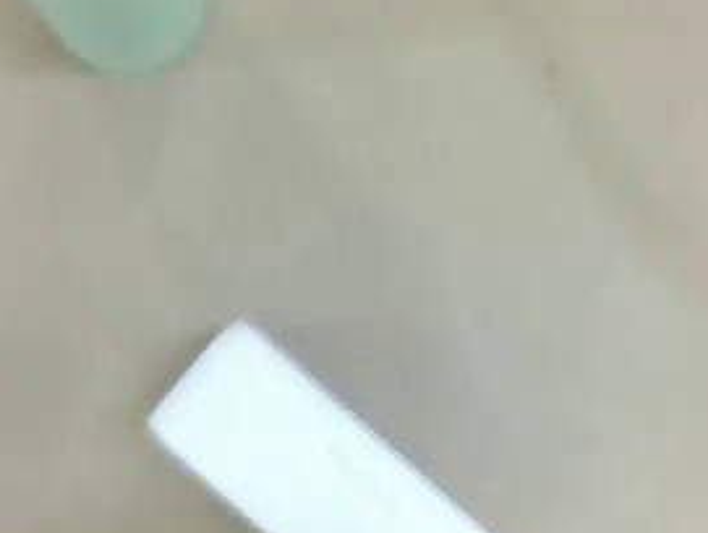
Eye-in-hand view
Looking at this photo, what's the depth of the box at (333, 495)?
A: 10.2 centimetres
B: 17.6 centimetres
C: 30.4 centimetres
C
What's the distance from my viewpoint to the surface at (265, 124)?
A: 73.3 centimetres
B: 11.2 centimetres
C: 20.9 centimetres
D: 39.1 centimetres
D
How far from the box at (333, 495) is the surface at (241, 27)?
A: 10.6 centimetres
B: 20.5 centimetres
C: 5.5 centimetres
D: 2.9 centimetres
B
distance camera the surface at (129, 455)
A: 55.7 centimetres
B: 36.6 centimetres
C: 128.8 centimetres
D: 84.7 centimetres
B
Looking at this photo, what's the depth of the surface at (364, 189)?
A: 39.2 centimetres
B: 18.3 centimetres
A
Give me the depth of the surface at (241, 27).
A: 22.8 centimetres
B: 7.6 centimetres
C: 13.2 centimetres
D: 39.7 centimetres
D
Estimate the distance that separates the surface at (189, 74) and the surface at (403, 158).
A: 9.7 centimetres
B: 6.9 centimetres
C: 19.1 centimetres
D: 13.6 centimetres
A
Could you tell me how far apart the surface at (364, 189) and the surface at (24, 390) really are?
A: 16.2 centimetres
B: 35.6 centimetres
C: 24.0 centimetres
D: 52.8 centimetres
A
